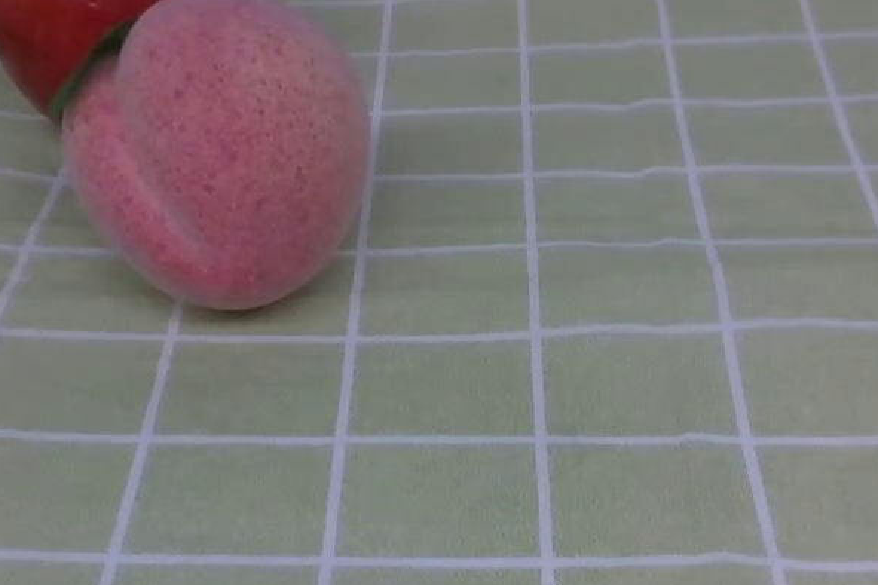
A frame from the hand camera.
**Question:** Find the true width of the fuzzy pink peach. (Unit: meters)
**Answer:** To grasp the fuzzy pink peach, the gripper must open about 0.073 m.

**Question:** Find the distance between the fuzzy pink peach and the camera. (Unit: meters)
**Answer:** The depth at the fuzzy pink peach is 0.324 m.

